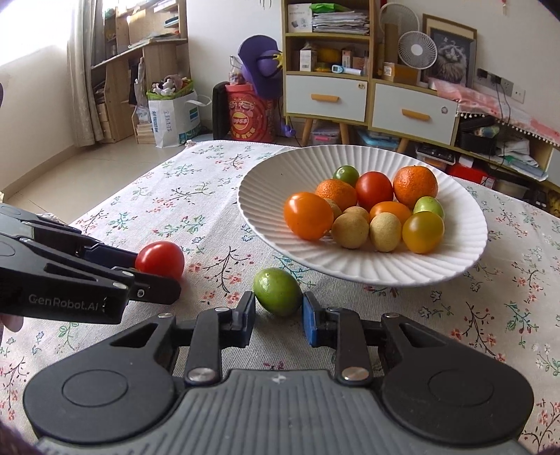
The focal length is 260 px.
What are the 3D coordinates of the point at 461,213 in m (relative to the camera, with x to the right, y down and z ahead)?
(0.157, -0.021, 0.182)

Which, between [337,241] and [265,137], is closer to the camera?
[337,241]

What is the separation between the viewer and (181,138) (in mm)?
1414

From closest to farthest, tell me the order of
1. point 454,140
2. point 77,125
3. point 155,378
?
point 155,378, point 454,140, point 77,125

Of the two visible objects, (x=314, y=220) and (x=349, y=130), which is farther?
(x=349, y=130)

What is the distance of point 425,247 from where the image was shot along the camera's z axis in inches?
6.09

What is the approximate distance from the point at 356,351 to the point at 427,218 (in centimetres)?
12.6

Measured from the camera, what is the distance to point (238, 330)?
0.098 meters

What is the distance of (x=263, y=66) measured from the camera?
1.037 metres

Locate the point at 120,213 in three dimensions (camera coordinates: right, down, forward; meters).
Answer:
(-0.184, -0.029, 0.266)

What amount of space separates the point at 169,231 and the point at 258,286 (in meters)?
0.133

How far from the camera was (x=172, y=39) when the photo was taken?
117.8 cm

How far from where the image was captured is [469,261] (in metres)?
0.127

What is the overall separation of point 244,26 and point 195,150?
1.217 m

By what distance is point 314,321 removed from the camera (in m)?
0.102

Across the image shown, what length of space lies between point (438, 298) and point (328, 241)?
9.3 centimetres

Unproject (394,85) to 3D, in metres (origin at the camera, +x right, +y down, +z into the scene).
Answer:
(0.467, -0.606, 0.833)

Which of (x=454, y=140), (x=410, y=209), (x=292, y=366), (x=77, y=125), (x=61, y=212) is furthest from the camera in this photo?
(x=77, y=125)

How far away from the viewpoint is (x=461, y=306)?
0.499 feet

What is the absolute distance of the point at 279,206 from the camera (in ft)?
0.690

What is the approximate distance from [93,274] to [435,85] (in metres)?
1.202

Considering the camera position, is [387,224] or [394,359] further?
[387,224]

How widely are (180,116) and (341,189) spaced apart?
1.439 meters
